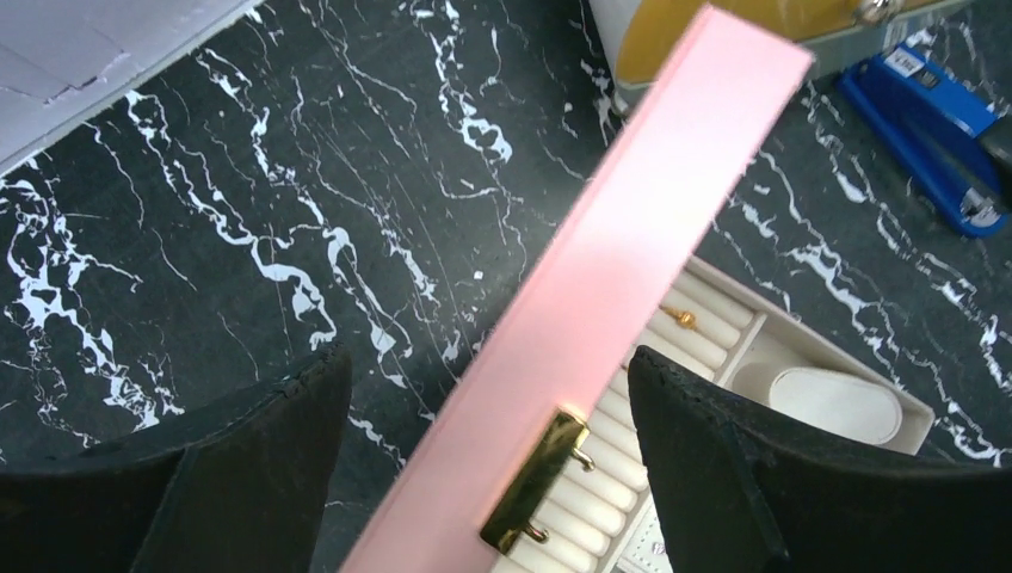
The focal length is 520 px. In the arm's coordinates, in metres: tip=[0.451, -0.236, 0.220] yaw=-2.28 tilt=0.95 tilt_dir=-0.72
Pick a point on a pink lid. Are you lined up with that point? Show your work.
Pink lid: pixel (619, 251)
Going straight down, the gripper lands at: (488, 352)
Offset right in the image ≈ 0.028 m
Offset up in the image ≈ 0.024 m
Image right, in the arm's axes = (cos(yaw), sin(yaw)) = (cos(-2.28), sin(-2.28)) = (-0.651, -0.759)
Image up, in the arm's axes = (-sin(yaw), cos(yaw)) = (0.759, -0.651)
Move = offset right × image right + offset up × image up = 0.028 × (-0.651, -0.759) + 0.024 × (0.759, -0.651) = (0.000, -0.037) m
New position = tip + move = (0.451, -0.236) + (0.000, -0.037) = (0.451, -0.273) m
Length of the move = √(0.000² + (-0.037)²) = 0.037 m
Lined up (within 0.02 m)? 0.037 ≥ 0.02, so no
